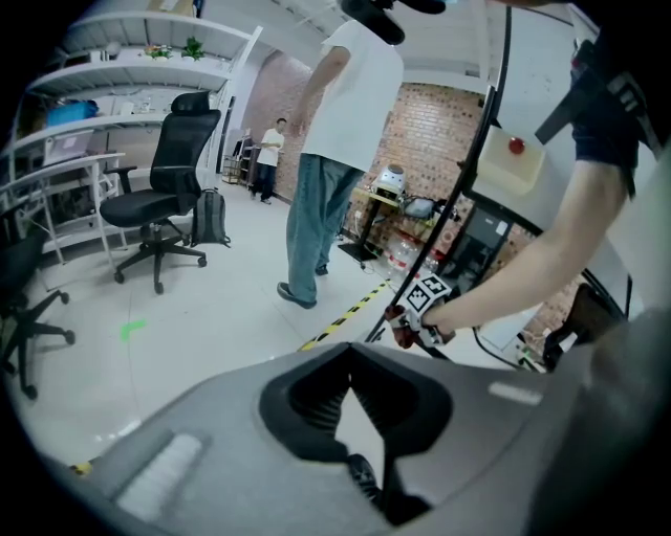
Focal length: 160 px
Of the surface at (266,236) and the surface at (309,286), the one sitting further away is the surface at (266,236).
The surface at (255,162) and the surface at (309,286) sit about 11.8 feet from each other.
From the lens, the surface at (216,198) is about 3.4 feet away.
